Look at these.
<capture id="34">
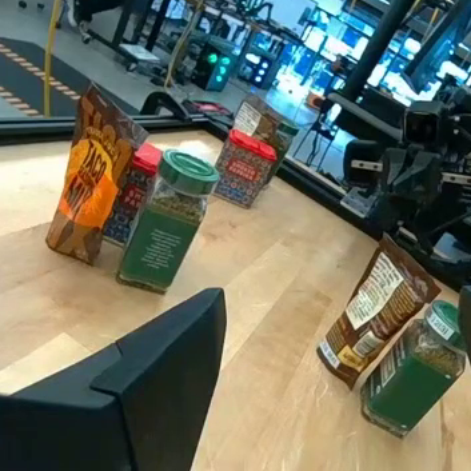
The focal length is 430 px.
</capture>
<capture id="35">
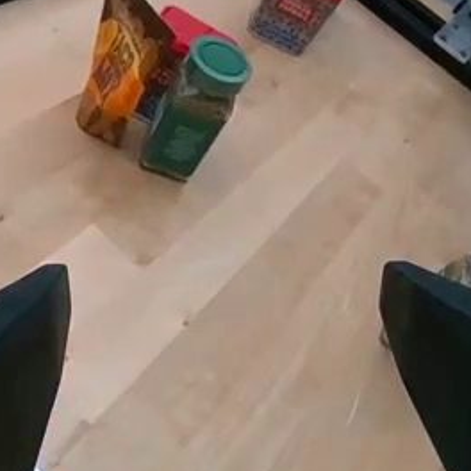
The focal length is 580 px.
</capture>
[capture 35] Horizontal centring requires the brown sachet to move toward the right.
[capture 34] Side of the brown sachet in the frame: right.
